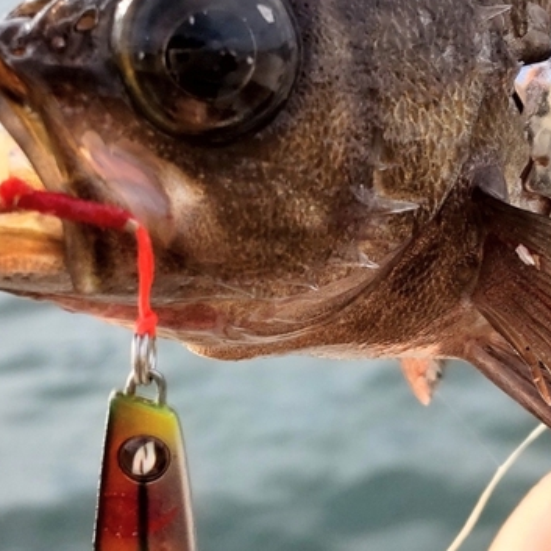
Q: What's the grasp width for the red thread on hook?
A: 0.003 m.
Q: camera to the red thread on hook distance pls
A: 0.179 m.
